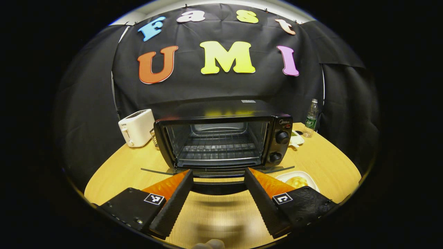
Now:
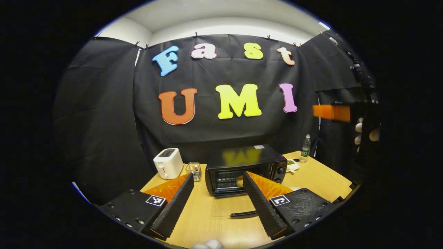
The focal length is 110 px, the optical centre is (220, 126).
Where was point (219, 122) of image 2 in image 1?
[202, 78]
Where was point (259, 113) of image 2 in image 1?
[252, 71]
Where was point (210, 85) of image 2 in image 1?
[195, 42]
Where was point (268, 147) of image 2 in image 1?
[262, 102]
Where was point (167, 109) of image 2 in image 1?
[144, 69]
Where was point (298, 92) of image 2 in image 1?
[300, 59]
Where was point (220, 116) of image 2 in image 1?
[203, 71]
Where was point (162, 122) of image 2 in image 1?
[138, 83]
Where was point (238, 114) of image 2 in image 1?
[226, 70]
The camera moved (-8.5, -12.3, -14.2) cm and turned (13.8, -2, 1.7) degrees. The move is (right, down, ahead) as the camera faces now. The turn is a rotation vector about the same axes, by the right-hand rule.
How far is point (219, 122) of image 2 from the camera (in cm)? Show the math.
Same point in image 1: (202, 78)
Lens distortion: too large to triangulate
Depth ~ 76.1 cm
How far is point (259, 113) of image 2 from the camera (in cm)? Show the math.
Same point in image 1: (252, 71)
Lens distortion: too large to triangulate
Depth ~ 77.2 cm
